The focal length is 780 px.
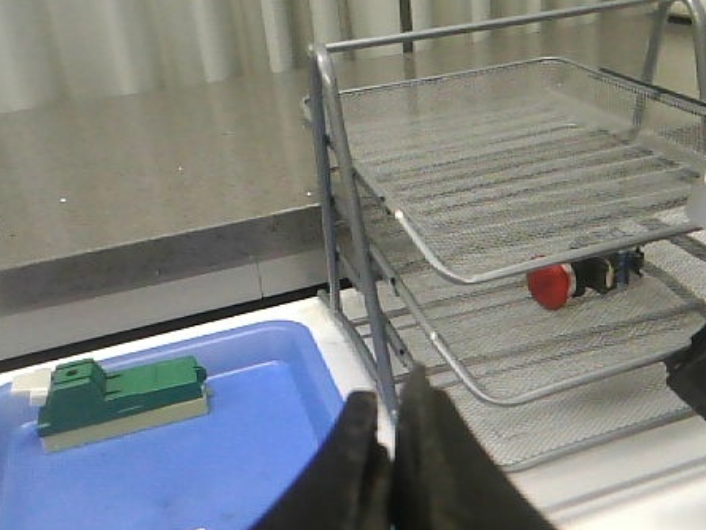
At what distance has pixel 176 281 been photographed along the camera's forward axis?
726 millimetres

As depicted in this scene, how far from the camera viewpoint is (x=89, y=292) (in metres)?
0.706

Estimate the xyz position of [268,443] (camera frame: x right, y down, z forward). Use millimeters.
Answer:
(-60, 129, 568)

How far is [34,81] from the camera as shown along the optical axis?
121.4cm

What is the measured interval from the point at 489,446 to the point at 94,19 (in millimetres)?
986

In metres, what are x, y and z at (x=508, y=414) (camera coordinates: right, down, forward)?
(0.113, 0.109, 0.560)

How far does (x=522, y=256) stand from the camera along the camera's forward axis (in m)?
0.453

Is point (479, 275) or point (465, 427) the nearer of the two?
point (465, 427)

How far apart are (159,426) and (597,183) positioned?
1.215 ft

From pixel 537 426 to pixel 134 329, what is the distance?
386 mm

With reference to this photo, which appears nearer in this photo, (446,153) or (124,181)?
(446,153)

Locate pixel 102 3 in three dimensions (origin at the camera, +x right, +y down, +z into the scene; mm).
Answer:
(-378, -395, 1215)

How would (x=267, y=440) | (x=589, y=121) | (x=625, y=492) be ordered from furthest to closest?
(x=589, y=121) → (x=267, y=440) → (x=625, y=492)

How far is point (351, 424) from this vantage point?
0.108 m

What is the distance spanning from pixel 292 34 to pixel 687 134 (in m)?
0.901

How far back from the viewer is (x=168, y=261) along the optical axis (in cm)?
71.4

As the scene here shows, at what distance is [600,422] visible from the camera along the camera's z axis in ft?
1.767

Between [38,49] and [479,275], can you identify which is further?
[38,49]

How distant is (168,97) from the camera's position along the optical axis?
3.948 feet

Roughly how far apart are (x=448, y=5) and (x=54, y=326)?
973 millimetres

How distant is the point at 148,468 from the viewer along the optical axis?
0.559 meters

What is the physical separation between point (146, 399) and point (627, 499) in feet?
1.141

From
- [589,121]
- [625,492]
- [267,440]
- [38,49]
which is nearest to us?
[625,492]
